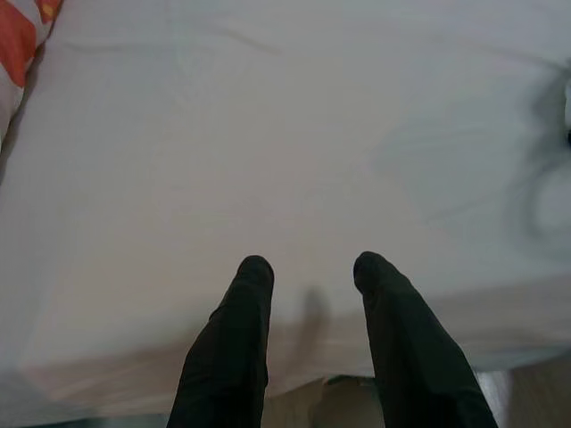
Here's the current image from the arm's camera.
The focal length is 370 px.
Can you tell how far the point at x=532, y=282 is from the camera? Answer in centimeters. 15.9 cm.
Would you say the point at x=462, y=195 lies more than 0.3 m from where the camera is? No.
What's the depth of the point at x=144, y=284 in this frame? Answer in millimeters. 189 mm.
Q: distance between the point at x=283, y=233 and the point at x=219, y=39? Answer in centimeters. 15.5 cm.
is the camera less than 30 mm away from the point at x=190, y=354 No.
